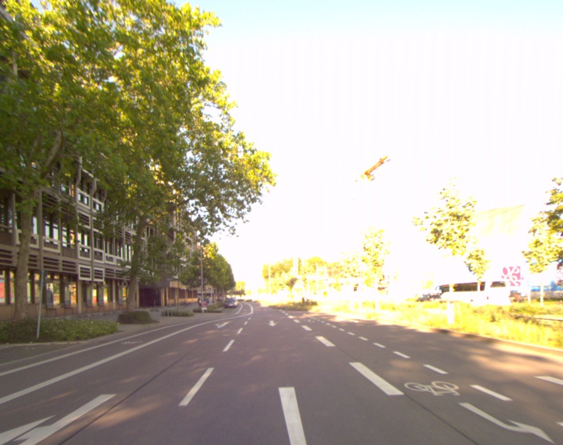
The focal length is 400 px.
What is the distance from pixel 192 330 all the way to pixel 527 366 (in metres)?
16.0

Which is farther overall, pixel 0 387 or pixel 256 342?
pixel 256 342

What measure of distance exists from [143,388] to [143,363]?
320 cm

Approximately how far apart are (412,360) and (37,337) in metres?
13.5

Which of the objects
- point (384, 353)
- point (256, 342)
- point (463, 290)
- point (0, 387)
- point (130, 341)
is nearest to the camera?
point (0, 387)

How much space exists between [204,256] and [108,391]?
41.8 metres

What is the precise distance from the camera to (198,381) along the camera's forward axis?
7.63 meters

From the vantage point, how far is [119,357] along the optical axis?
11277mm

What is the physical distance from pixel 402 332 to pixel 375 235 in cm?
1160

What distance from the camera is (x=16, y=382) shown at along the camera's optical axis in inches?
319

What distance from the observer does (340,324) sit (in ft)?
67.4

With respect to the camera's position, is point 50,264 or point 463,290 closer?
point 50,264

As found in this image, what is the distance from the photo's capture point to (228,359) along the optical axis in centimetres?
1050

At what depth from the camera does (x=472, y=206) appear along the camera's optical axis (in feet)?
56.1

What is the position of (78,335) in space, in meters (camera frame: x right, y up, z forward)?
(-8.36, -4.57, 15.60)

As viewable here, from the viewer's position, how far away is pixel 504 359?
8.87 meters

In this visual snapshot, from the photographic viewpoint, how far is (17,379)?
847cm

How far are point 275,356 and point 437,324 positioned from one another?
7.96 metres

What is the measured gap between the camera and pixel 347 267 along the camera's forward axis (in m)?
34.0

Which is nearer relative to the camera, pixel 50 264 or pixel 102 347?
pixel 102 347

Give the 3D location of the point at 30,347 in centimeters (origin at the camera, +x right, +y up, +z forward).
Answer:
(-921, -453, 1377)

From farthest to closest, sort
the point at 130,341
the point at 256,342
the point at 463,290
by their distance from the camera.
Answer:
the point at 463,290 → the point at 130,341 → the point at 256,342

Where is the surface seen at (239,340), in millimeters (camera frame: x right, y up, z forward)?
(-1652, -4525, 14870)
